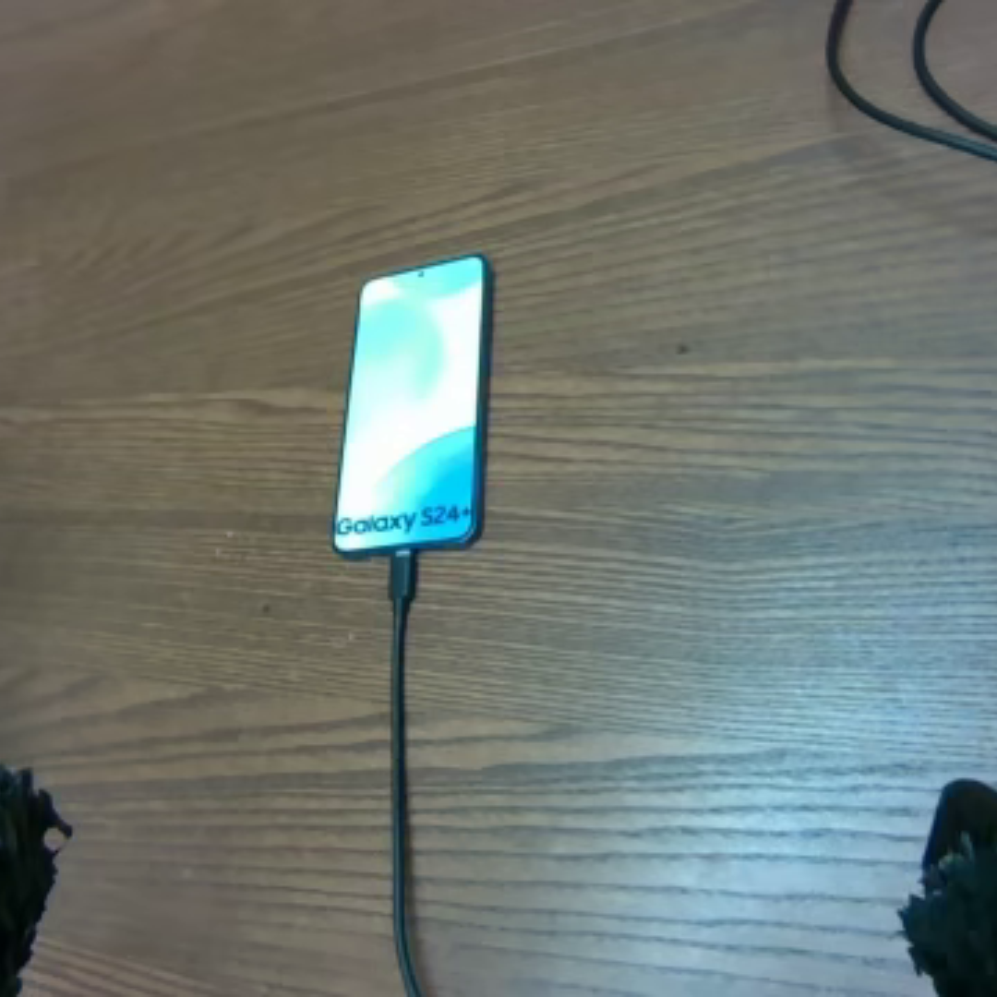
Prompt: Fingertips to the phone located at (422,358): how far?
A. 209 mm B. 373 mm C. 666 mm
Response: B. 373 mm

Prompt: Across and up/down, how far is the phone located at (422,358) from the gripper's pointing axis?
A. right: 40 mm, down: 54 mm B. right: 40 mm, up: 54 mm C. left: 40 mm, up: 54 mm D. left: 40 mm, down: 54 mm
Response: D. left: 40 mm, down: 54 mm

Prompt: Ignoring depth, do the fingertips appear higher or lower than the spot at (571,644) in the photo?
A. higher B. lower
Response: B. lower

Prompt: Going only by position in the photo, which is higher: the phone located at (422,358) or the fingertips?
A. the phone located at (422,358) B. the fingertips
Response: A. the phone located at (422,358)

